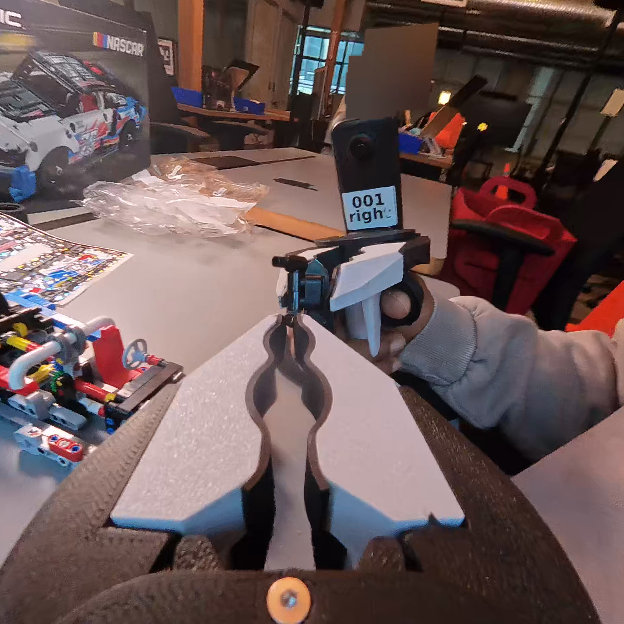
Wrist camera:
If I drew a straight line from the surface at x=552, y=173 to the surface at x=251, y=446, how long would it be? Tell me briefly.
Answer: Straight-line distance, the surface at x=552, y=173 to the surface at x=251, y=446: 5464 mm.
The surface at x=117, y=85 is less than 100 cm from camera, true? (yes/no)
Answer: yes
